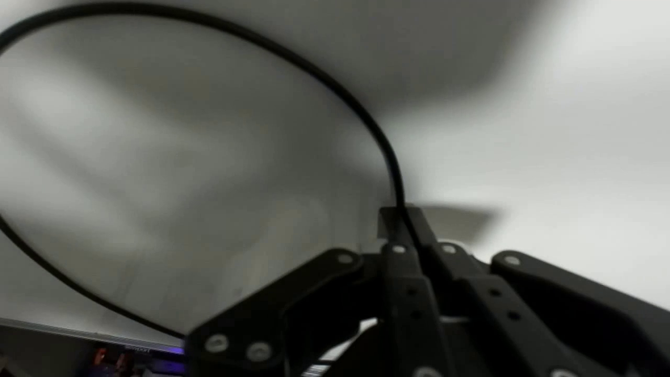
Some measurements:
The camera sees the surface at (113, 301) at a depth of 0.276 m.
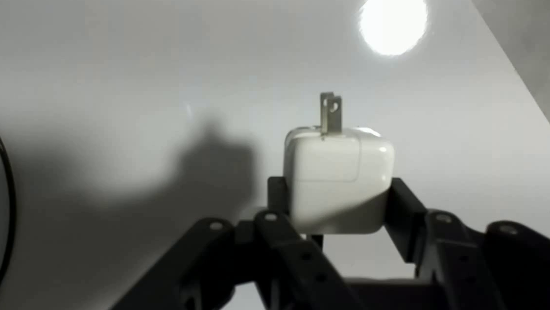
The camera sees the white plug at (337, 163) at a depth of 0.142 m.
